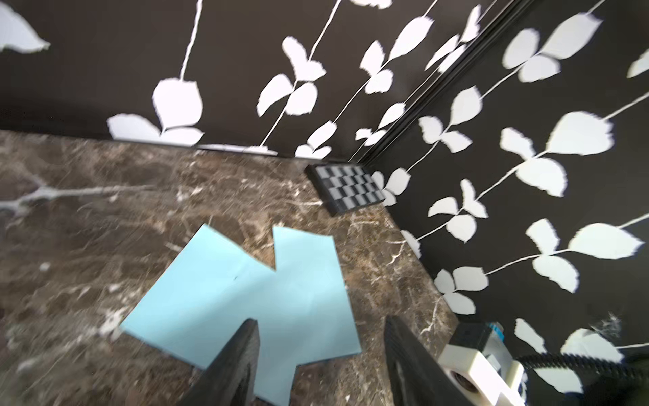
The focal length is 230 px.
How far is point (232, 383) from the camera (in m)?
0.068
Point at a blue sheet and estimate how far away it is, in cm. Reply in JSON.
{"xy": [215, 288], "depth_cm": 31.0}
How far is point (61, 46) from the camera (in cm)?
26.7
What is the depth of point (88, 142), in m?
0.317
